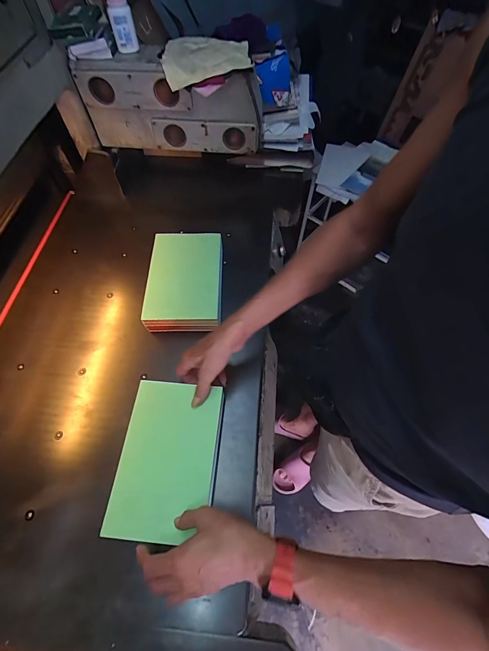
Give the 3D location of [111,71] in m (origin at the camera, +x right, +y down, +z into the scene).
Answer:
(-0.263, -0.504, 0.585)

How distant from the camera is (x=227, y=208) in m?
0.86

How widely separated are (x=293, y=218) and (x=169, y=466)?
687mm

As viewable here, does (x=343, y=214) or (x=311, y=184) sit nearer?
(x=343, y=214)

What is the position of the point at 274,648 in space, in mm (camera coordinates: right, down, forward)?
(39, 428, 401)

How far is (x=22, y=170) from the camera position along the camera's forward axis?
69.1cm

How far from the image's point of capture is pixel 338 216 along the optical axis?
40.1 centimetres

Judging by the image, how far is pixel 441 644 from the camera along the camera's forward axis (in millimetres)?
259

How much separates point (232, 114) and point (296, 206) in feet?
0.91

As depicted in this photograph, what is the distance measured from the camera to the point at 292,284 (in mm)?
436

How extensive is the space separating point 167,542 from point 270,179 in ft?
2.83

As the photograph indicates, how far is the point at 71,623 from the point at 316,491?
1.837 ft

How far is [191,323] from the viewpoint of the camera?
573 mm

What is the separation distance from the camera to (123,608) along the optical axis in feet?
1.36

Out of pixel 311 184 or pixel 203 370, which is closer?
pixel 203 370

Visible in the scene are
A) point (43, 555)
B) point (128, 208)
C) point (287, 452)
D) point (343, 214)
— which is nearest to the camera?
point (343, 214)

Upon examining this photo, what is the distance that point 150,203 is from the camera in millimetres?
817

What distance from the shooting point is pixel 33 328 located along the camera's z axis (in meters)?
0.61

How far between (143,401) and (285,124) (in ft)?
2.52

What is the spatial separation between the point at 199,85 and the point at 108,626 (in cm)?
89.2

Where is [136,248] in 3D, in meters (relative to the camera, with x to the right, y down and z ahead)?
(-0.260, -0.187, 0.719)

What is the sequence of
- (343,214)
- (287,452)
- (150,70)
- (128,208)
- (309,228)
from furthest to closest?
(309,228), (287,452), (128,208), (150,70), (343,214)

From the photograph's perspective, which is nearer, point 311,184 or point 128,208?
point 128,208
